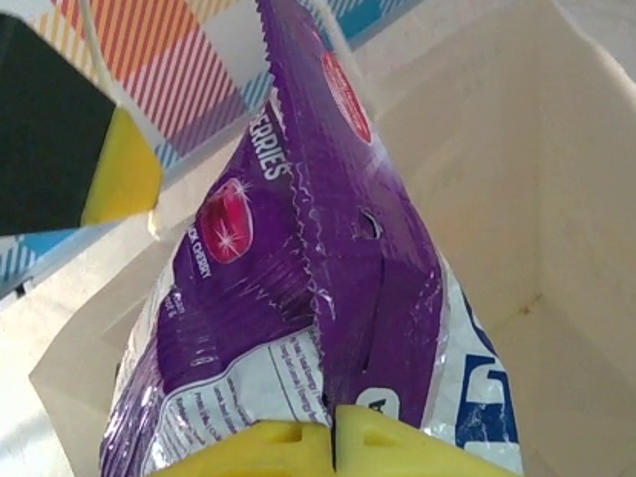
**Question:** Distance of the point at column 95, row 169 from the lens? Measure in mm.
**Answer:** About 163 mm.

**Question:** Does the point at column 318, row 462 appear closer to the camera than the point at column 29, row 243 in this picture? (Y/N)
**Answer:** Y.

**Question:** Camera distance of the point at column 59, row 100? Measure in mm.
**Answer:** About 154 mm.

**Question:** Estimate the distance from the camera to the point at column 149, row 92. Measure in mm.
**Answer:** About 543 mm.

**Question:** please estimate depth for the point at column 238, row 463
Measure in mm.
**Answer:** About 73 mm.

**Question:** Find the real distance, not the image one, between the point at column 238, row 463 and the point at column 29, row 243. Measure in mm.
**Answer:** About 588 mm.

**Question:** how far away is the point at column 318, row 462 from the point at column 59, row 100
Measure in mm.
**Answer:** About 122 mm.

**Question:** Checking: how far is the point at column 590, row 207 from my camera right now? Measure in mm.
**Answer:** About 253 mm.

